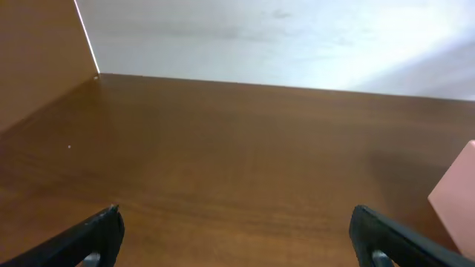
The left/right gap between the gripper fingers and the container at 454,199 measures 254 millimeters right.
Depth-wise, along the approach, the container at 454,199 lies in front of the fingers by 147 millimeters.
